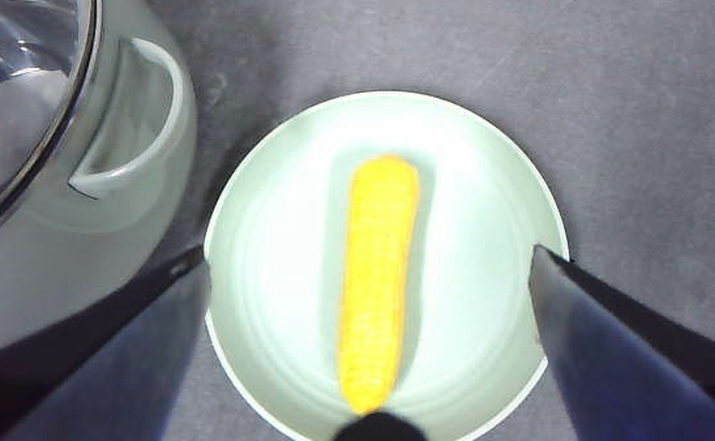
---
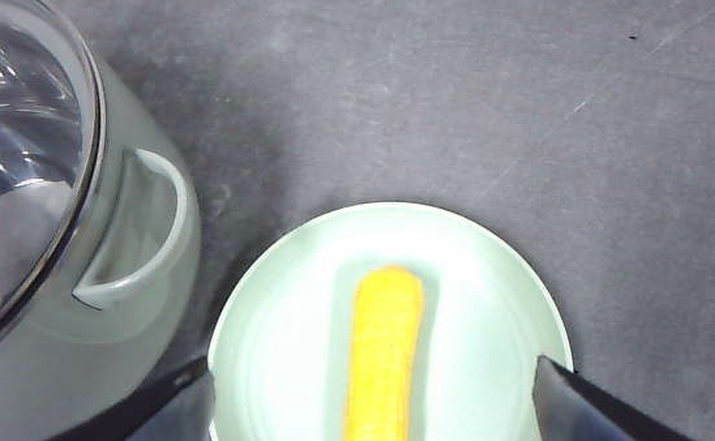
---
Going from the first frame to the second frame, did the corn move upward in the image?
no
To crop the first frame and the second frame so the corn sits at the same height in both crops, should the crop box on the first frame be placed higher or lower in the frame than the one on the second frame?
higher
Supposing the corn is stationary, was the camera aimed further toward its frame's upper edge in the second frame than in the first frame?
yes
